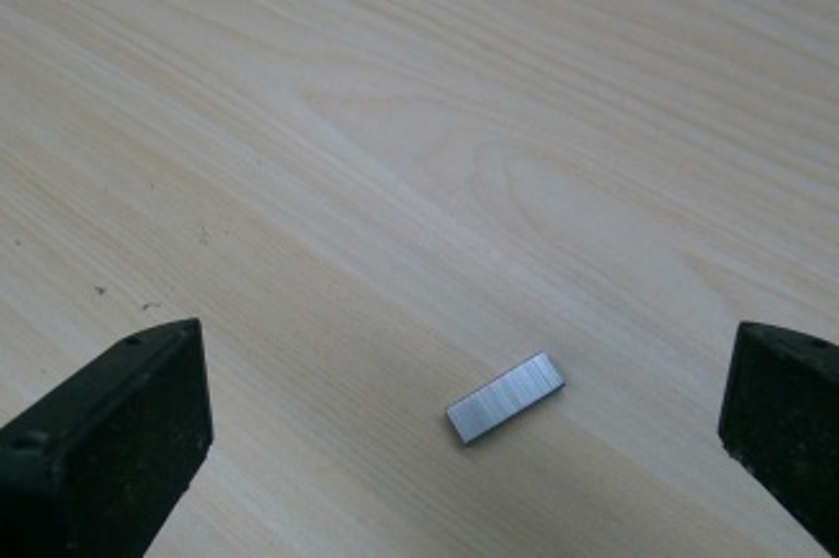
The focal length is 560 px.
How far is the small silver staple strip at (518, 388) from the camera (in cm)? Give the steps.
Physical span ≈ 3.5 cm
Edge pixels: (457, 426), (553, 368)
Apparent span = √((553 − 457)² + (426 − 368)²) = 112 px
Depth = focal length × physical span ÷ apparent span = 560 × 3.5 ÷ 112 = 17.5 cm
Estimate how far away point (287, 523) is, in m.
0.17
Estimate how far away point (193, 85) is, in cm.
23.4
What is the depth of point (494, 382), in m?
0.17
